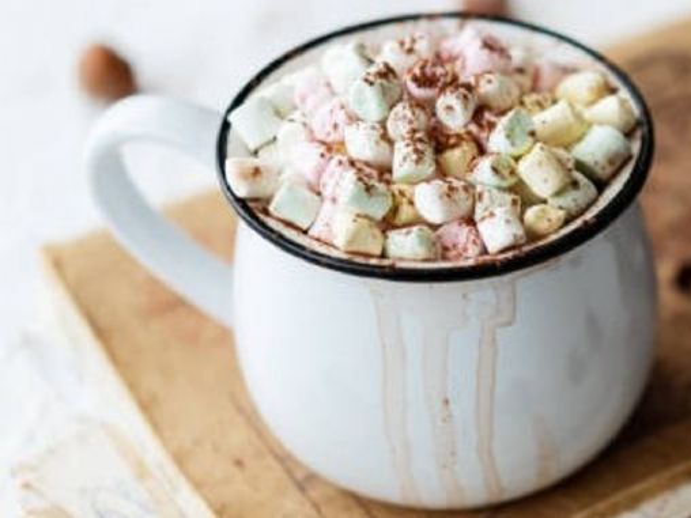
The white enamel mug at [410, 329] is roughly 0.092 metres across.
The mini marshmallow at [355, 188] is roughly 0.008 metres across.
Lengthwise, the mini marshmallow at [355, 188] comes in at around 0.013 metres.
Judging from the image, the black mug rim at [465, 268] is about 0.077 metres long.
